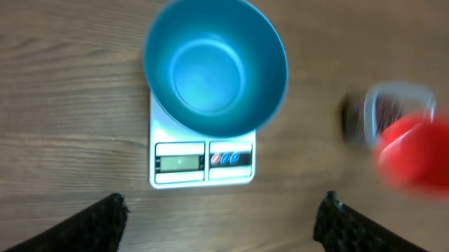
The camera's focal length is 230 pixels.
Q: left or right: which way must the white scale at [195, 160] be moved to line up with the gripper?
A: right
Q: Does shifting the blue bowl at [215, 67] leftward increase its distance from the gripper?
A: Yes
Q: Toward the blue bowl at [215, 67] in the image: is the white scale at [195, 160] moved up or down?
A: up
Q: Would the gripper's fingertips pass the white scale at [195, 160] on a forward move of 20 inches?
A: Yes
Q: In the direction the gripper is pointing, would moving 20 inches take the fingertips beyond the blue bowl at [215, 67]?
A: Yes
